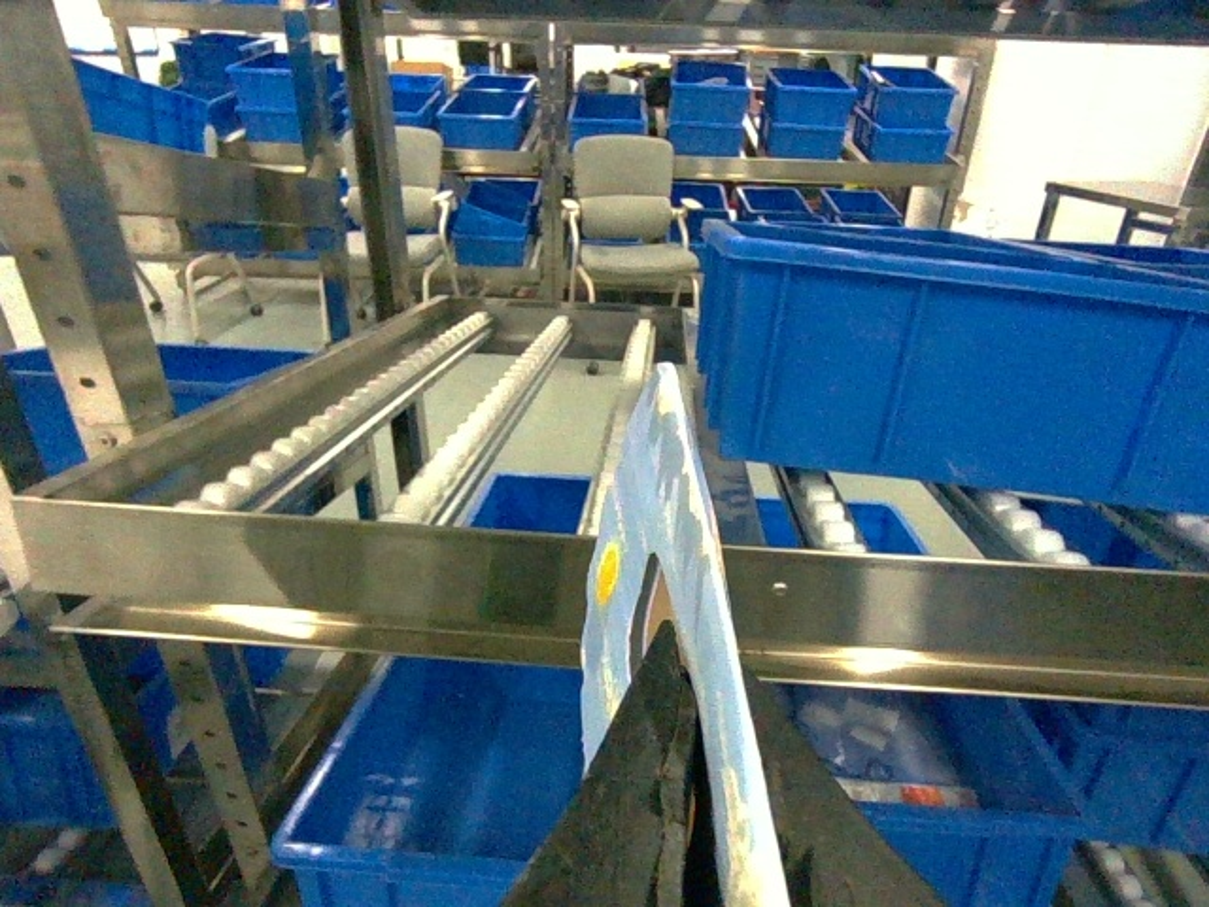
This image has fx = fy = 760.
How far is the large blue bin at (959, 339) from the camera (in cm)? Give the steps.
Actual span ≈ 17.5 cm
Edge pixels: (943, 481), (969, 262)
Span in the image = √((969 − 943)² + (481 − 262)²) = 221 px
Depth = focal length × actual span / span in the image = 760 × 17.5 / 221 = 60.2 cm
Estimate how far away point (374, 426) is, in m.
0.823
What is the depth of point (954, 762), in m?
1.060
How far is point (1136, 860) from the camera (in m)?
1.015
